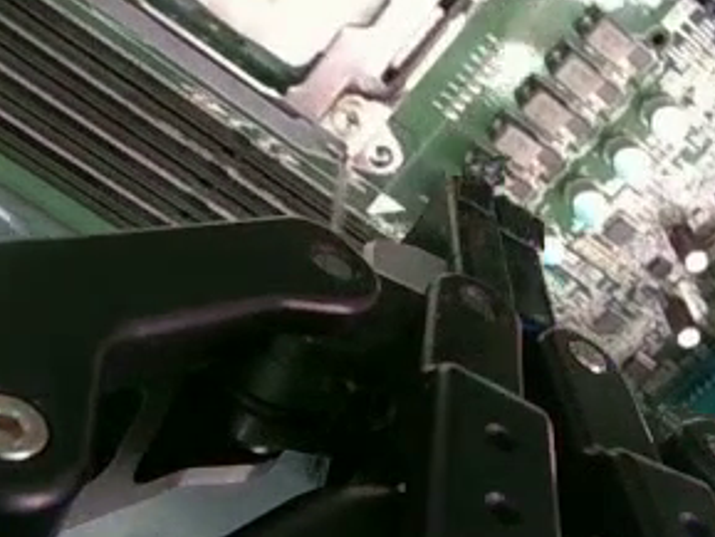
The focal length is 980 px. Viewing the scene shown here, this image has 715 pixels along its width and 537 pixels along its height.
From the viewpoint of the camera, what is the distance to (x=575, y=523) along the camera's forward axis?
0.10m

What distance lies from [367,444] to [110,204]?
0.15m

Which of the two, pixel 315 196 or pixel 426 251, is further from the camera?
pixel 315 196

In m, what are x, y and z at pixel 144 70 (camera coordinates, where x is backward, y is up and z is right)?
(-0.227, 0.045, -0.048)

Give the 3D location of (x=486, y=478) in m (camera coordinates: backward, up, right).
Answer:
(-0.088, -0.019, 0.012)

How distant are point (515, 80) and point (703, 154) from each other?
0.05 meters

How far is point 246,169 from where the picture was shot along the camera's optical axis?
0.767 feet

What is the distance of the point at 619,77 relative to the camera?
0.724 ft

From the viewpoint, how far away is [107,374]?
0.09 metres

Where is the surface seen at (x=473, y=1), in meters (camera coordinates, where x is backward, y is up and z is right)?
(-0.211, 0.057, 0.025)

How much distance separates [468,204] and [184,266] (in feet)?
0.22

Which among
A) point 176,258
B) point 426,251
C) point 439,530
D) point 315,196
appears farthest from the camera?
point 315,196

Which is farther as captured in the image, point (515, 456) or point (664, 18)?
point (664, 18)

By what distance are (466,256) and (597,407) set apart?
35 mm

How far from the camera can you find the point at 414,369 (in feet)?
0.35

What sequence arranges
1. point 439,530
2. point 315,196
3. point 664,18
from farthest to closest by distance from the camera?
point 315,196 > point 664,18 > point 439,530

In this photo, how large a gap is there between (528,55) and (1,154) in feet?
0.41

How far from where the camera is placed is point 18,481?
69mm

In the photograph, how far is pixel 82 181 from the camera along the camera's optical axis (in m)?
0.24

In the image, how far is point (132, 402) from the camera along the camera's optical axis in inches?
3.83

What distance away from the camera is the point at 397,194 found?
0.24 metres
